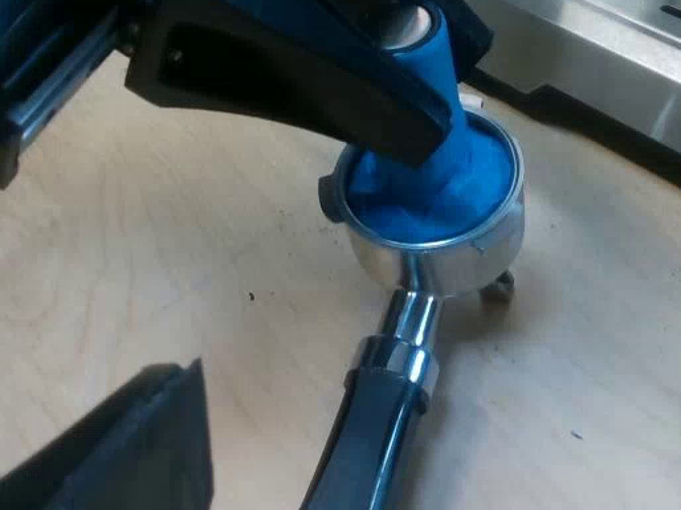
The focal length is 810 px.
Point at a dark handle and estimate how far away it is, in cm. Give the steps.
Pixel: (361, 466)
Endpoints: (327, 441), (403, 466)
Size in the image = sqrt((403 - 327)**2 + (466 - 441)**2) = 80 px
Actual size ~ 2.1 cm
Distance = focal length * actual size / size in the image = 810 * 2.1 / 80 = 21.3 cm
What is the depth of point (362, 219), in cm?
23.8
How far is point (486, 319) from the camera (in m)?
0.286
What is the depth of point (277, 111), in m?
0.209
